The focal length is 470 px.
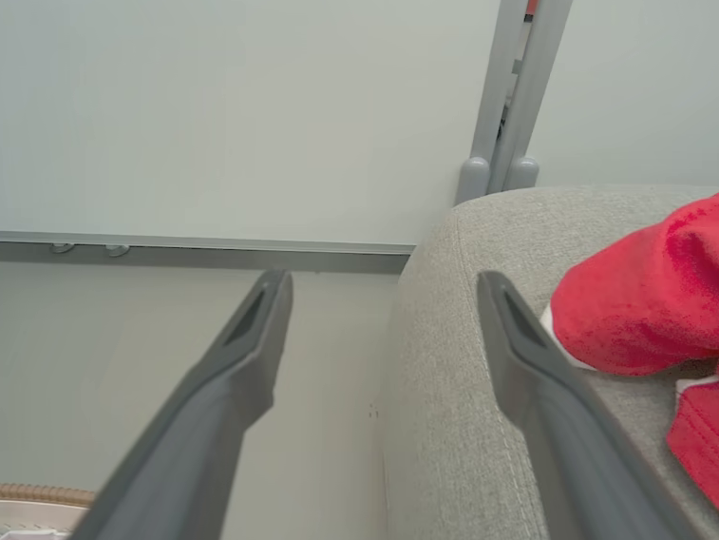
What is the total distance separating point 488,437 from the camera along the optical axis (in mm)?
239

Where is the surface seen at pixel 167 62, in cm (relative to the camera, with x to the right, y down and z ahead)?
(-23.2, -25.1, 55.1)

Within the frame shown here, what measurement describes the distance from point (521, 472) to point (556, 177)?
1.769 feet

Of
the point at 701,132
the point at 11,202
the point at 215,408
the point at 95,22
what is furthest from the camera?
the point at 11,202

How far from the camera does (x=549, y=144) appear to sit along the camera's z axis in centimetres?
62.8

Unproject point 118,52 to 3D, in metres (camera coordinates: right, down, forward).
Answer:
(-0.289, -0.260, 0.543)

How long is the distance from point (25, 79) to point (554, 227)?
63.5 cm

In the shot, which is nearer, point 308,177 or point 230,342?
point 230,342

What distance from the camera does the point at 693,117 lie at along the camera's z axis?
0.60 meters

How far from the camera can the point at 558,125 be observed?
0.61 meters

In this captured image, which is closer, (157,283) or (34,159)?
(34,159)

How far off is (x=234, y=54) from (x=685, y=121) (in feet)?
1.95

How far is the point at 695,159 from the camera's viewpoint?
0.64 metres

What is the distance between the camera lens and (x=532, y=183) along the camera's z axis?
654mm

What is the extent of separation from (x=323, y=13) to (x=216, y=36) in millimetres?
129

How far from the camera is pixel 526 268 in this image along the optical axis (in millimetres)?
299

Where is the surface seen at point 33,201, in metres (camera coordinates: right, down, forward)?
(-0.479, -0.101, 0.678)

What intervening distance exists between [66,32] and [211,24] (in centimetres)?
17.3

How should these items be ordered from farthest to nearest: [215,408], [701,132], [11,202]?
[11,202]
[701,132]
[215,408]

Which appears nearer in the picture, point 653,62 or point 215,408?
point 215,408

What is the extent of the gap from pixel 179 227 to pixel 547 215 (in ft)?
1.83

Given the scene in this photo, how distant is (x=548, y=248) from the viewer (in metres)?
0.31

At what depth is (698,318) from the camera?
18.3 cm
